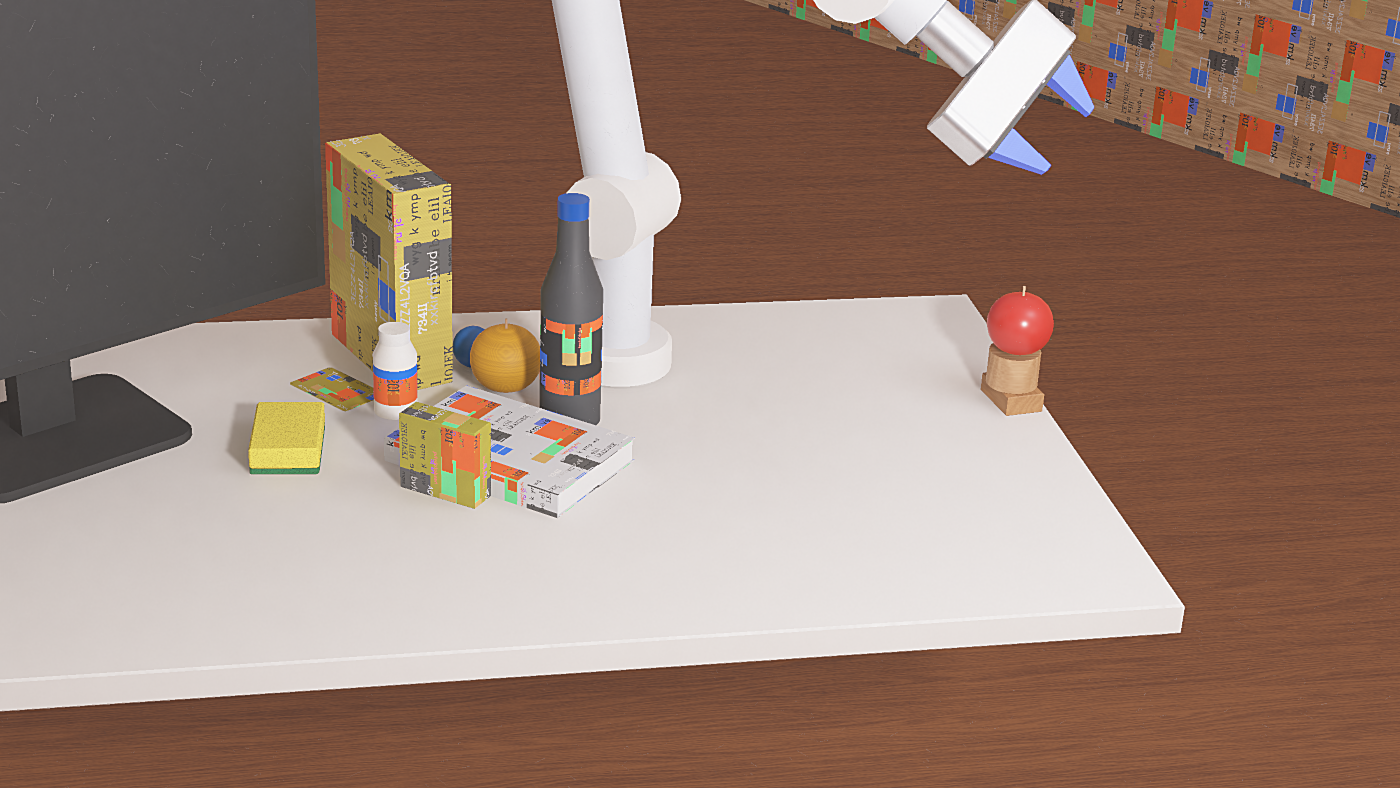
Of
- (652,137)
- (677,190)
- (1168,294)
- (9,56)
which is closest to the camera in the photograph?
(9,56)

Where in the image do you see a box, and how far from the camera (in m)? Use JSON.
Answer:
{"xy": [389, 252], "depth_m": 2.163}

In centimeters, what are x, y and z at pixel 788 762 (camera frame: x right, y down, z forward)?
(11.4, 47.6, 288.2)

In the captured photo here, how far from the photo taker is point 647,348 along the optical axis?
2.261 m

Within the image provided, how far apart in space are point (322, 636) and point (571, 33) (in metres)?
0.652

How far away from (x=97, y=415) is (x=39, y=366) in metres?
0.091

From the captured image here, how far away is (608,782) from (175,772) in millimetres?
545

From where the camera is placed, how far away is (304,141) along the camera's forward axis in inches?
85.77

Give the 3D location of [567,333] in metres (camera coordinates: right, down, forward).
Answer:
(-0.126, -0.057, 2.119)

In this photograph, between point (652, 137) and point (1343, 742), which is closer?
point (1343, 742)

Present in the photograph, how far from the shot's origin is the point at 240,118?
6.947 feet

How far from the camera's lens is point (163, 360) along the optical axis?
7.443ft

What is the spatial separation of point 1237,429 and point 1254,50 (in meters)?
1.357

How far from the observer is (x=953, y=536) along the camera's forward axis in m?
2.016

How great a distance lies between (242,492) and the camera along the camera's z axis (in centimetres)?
203.3

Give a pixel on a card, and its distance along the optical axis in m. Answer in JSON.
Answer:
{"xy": [336, 388], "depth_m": 2.227}

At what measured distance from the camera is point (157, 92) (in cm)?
204.5

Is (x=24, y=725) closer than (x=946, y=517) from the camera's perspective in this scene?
No

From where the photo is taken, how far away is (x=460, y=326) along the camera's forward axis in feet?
7.780
